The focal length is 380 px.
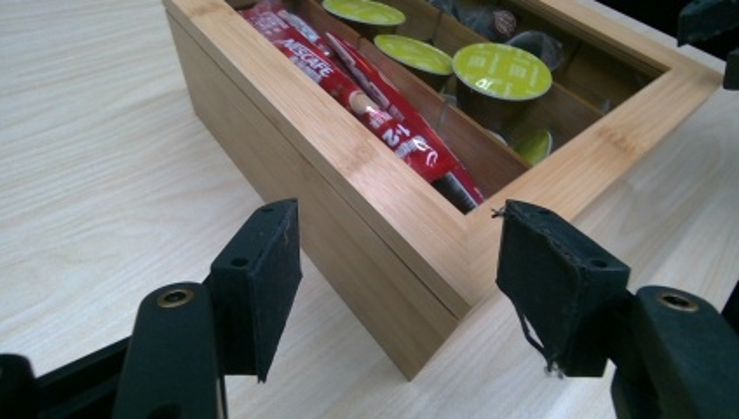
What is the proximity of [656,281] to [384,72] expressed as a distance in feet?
0.68

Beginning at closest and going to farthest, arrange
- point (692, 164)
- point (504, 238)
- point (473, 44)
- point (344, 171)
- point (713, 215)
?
point (504, 238)
point (344, 171)
point (473, 44)
point (713, 215)
point (692, 164)

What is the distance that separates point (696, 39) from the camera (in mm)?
232

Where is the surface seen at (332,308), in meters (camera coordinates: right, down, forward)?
(-0.019, 0.051, 0.195)

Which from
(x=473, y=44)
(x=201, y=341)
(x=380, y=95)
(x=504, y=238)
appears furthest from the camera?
(x=473, y=44)

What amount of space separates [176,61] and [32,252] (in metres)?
0.18

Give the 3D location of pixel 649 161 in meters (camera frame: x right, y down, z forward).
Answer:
(0.223, -0.039, 0.299)

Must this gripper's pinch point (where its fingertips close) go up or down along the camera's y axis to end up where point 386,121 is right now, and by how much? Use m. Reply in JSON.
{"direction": "up", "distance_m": 0.046}

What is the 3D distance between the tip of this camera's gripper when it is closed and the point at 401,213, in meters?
0.01

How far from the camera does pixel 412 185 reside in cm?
13.5

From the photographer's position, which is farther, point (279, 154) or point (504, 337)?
point (504, 337)

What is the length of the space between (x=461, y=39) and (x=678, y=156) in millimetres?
216

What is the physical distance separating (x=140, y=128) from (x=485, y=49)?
0.751 feet

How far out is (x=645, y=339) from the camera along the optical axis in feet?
0.19

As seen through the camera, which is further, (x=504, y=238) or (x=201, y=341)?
(x=504, y=238)

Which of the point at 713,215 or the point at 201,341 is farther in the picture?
the point at 713,215

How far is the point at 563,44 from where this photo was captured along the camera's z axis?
25.6 centimetres

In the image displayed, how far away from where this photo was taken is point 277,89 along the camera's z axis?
16.1cm

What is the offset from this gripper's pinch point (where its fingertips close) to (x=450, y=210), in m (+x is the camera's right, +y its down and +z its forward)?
(0.018, -0.007, 0.017)

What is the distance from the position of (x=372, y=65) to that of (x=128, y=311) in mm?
174

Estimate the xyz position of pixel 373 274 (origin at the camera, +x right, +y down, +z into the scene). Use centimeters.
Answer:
(0.2, 2.6, 15.2)

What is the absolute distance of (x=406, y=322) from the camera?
149 mm

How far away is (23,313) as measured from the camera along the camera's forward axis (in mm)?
176

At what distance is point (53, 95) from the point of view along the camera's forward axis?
0.876 ft

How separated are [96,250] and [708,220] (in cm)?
39.2

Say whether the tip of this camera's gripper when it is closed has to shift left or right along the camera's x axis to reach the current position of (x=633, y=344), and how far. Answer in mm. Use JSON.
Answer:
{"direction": "right", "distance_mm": 34}

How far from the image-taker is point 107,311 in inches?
7.12
